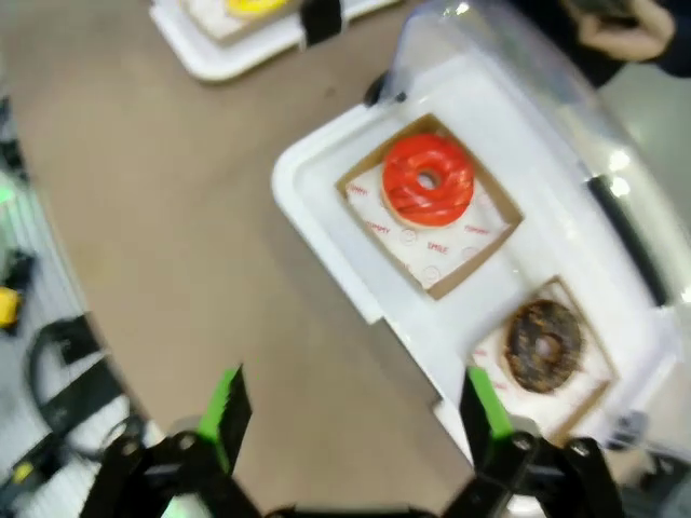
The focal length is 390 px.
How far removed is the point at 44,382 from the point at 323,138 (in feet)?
1.81

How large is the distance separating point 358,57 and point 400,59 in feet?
0.46

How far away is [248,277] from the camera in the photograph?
0.37 meters

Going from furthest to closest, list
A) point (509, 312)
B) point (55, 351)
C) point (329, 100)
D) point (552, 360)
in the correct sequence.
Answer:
point (55, 351) > point (329, 100) > point (509, 312) > point (552, 360)

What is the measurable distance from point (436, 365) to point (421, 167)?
7.30 inches

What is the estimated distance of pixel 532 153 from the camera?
0.39 meters

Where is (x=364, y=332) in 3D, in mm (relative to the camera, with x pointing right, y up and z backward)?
(18, -62, -367)

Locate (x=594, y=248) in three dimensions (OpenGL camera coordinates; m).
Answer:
(0.283, 0.021, -0.384)

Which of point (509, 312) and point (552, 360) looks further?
point (509, 312)

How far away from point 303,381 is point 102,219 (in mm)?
278

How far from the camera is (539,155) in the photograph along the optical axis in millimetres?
390

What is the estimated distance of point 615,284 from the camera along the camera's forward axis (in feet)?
1.25

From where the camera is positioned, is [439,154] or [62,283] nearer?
[439,154]

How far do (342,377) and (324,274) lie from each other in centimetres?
9.9

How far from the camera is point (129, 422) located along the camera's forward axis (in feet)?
1.53

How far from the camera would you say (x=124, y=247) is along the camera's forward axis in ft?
1.20

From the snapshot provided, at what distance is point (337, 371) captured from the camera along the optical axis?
0.36 meters

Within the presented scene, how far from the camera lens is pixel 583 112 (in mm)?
215

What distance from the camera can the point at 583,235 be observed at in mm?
384

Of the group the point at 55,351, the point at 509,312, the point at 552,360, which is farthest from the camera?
the point at 55,351

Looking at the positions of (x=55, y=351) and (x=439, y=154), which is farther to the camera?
(x=55, y=351)

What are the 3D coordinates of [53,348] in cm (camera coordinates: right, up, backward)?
(-44.5, -12.3, -47.0)

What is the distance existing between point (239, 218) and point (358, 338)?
0.17m
